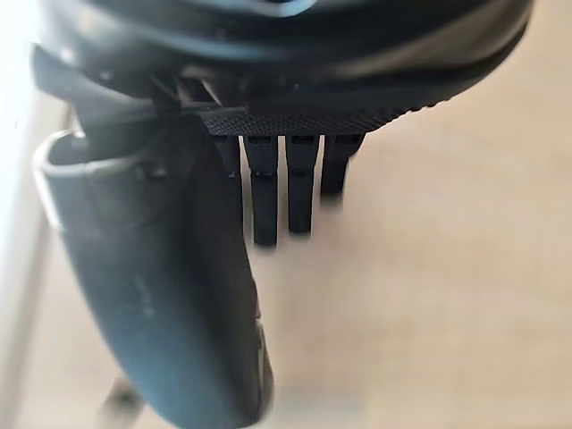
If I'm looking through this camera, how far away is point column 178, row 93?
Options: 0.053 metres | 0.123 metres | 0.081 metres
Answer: 0.053 metres
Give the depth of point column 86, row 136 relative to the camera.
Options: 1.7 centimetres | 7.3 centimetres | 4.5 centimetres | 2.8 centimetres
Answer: 4.5 centimetres
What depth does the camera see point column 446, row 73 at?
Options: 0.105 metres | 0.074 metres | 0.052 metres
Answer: 0.052 metres
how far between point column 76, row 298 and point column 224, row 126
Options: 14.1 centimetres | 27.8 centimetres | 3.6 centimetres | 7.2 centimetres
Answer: 14.1 centimetres
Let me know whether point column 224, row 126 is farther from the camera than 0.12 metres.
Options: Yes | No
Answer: No
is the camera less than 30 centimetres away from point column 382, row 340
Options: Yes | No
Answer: Yes
